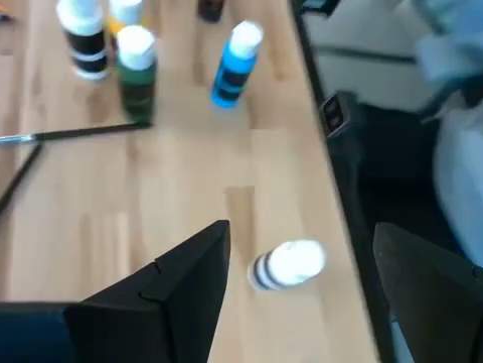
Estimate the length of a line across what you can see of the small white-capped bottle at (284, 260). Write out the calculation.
Real span ~ 3.3 cm
Opposite edges: (277, 246), (296, 284)
Apparent span = sqrt((296 - 277)**2 + (284 - 246)**2) = 42 px
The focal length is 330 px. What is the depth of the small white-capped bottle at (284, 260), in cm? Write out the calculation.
Distance from the camera = focal length * real span / apparent span = 330 * 3.3 / 42 = 25.9 cm
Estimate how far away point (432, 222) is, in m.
0.694
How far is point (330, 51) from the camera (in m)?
1.510
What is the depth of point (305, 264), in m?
0.235
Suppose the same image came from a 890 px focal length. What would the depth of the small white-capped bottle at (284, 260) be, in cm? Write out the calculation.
Distance from the camera = focal length * real span / apparent span = 890 * 3.3 / 42 = 69.9 cm
